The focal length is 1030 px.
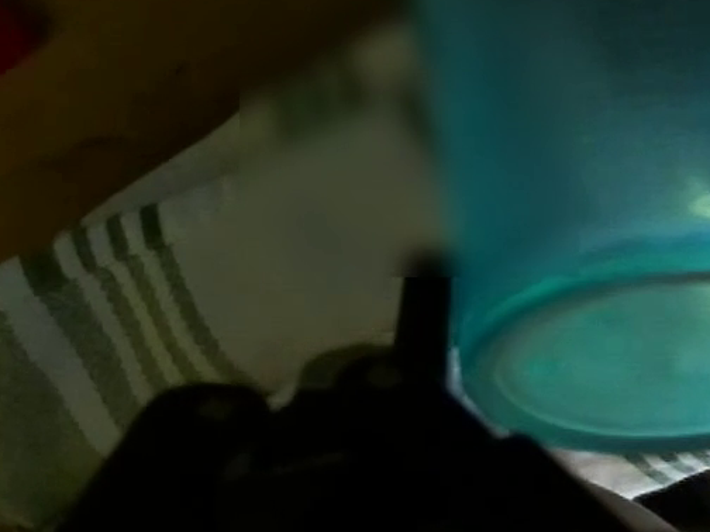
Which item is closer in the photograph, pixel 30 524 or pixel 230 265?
pixel 230 265

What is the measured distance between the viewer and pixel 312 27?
0.438m

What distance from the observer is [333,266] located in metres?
0.314

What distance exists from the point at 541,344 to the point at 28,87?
13.54 inches

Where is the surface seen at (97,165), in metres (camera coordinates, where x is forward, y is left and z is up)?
(0.480, 0.115, 0.046)

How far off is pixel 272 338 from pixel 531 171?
191 millimetres

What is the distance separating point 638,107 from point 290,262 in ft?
0.614

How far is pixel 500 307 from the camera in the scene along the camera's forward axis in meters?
0.140

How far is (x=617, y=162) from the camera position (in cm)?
13.6

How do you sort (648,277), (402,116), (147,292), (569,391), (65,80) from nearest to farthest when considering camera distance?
(648,277) → (569,391) → (402,116) → (147,292) → (65,80)

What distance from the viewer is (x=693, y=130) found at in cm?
13.5

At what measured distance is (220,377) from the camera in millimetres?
331

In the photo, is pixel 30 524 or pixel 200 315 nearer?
pixel 200 315

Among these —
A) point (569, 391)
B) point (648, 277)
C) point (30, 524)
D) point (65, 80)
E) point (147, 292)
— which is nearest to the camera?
point (648, 277)

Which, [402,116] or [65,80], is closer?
[402,116]

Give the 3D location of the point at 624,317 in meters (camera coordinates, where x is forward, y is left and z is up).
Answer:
(0.137, -0.036, -0.007)

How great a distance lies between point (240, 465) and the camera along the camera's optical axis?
0.109m

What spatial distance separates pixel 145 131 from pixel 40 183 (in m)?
0.056

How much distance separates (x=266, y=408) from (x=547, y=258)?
0.043 meters

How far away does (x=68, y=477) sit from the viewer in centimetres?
35.9

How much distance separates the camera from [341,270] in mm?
314

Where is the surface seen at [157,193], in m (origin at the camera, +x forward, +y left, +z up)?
(0.333, 0.061, 0.023)

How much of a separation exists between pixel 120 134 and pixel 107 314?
0.154 m
